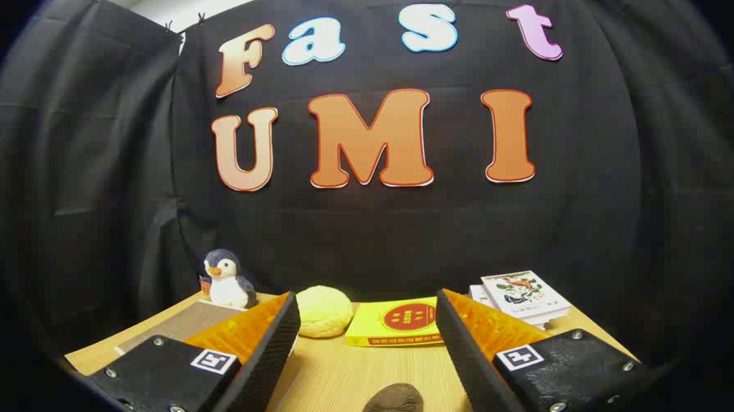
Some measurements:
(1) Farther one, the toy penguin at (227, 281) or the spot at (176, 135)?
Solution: The spot at (176, 135).
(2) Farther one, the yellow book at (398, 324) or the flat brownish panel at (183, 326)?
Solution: The yellow book.
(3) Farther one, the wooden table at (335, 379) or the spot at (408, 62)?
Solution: The spot at (408, 62).
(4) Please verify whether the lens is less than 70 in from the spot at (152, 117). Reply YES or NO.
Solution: YES.
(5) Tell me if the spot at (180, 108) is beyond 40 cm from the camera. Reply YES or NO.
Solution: YES.
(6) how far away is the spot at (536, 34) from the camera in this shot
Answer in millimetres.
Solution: 623 mm.
